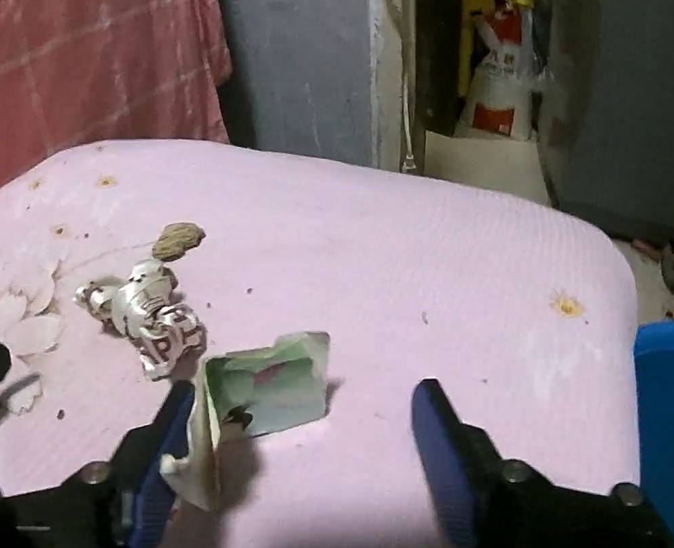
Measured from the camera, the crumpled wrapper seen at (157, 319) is 0.14 m away.
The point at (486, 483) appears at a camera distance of 0.07 m.
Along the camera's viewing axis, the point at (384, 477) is 0.11 m out.
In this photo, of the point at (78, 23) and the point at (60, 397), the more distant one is the point at (78, 23).
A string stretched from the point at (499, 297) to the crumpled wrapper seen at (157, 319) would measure 0.13 m.
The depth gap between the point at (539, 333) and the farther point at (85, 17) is 0.16 m.
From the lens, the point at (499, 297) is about 0.16 m away.
